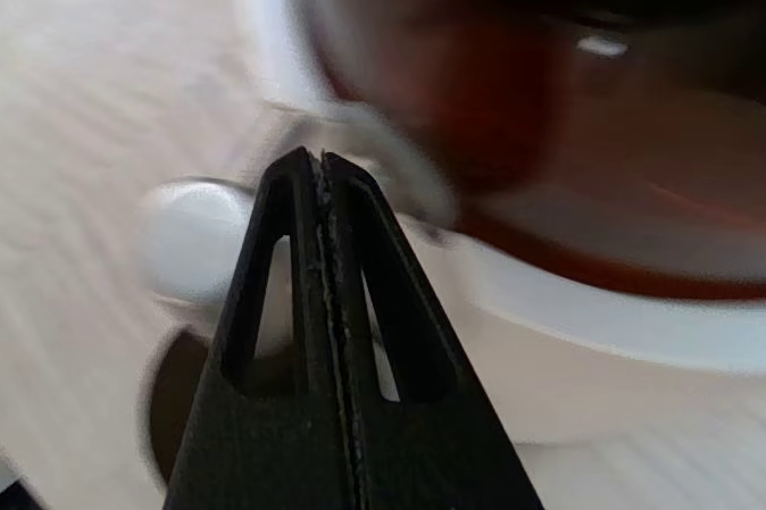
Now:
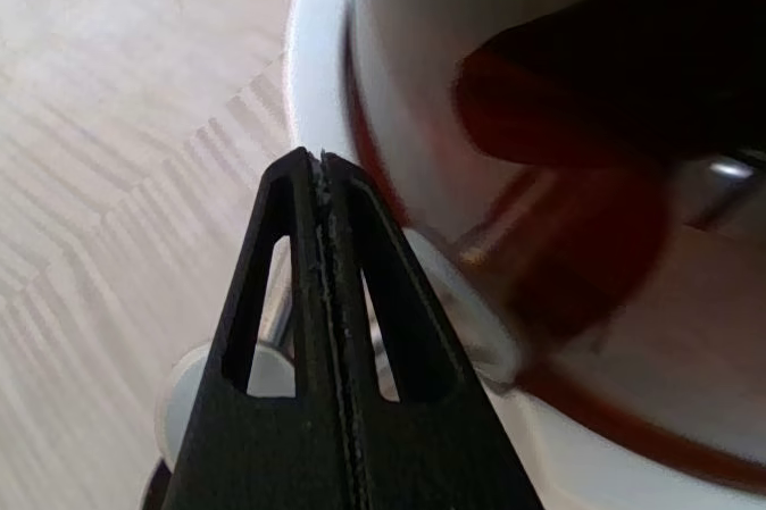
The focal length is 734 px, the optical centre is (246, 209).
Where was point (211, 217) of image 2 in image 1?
[208, 166]
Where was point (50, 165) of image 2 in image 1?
[53, 128]
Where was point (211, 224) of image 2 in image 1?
[207, 172]
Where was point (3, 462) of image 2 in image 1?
[26, 403]
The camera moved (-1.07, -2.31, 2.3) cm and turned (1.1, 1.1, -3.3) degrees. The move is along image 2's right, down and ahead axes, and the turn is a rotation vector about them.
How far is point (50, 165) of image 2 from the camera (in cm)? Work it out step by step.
Same point in image 1: (53, 128)
Lens distortion: small
Corrected for the turn = (53, 128) rotated by (-1.1, -1.1, 3.3) degrees = (43, 130)
Disparity in y = 130 - 165 = -35 px
Pixels from centre = 130 - 209 = -79 px
Depth = (focal length * move down - pixels from centre * move ahead) / disparity = (734 * (-2.31) - (-79) * 2.3) / (-35) = (-1695.54 - (-181.7)) / (-35) = -1513.84 / (-35) = 43.3 cm
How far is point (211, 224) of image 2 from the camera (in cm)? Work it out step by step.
Same point in image 1: (207, 172)
Lens distortion: small
Corrected for the turn = (207, 172) rotated by (-1.1, -1.1, 3.3) degrees = (195, 183)
Disparity in y = 183 - 224 = -41 px
Pixels from centre = 183 - 209 = -26 px
Depth = (focal length * move down - pixels from centre * move ahead) / disparity = (734 * (-2.31) - (-26) * 2.3) / (-41) = (-1695.54 - (-59.8)) / (-41) = -1635.74 / (-41) = 39.9 cm
